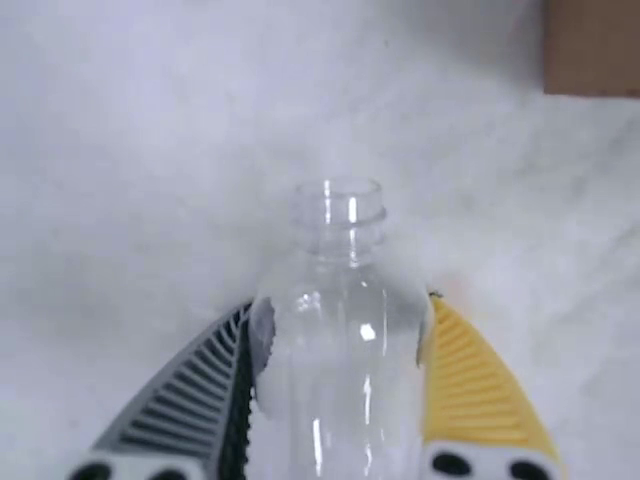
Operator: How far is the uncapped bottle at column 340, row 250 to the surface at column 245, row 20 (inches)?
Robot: It's about 2.5 inches.
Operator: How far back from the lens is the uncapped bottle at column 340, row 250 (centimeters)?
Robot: 12.7 centimeters, roughly.
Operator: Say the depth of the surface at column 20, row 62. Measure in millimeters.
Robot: Somewhere near 109 millimeters.
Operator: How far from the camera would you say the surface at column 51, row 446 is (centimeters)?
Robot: The depth is 14.4 centimeters.
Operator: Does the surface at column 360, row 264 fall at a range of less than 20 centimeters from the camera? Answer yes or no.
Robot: Yes
